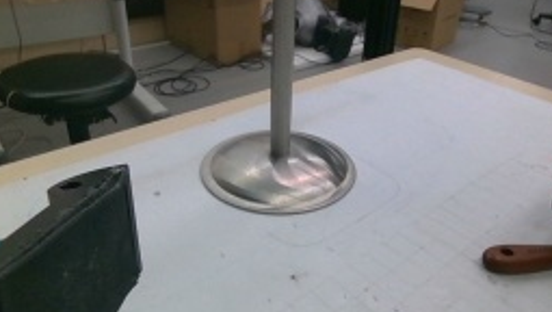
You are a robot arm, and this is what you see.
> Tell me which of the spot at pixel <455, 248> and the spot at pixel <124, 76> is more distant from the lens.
spot at pixel <124, 76>
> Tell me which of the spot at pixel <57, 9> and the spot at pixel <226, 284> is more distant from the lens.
spot at pixel <57, 9>
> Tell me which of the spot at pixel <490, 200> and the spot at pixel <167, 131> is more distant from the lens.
spot at pixel <167, 131>
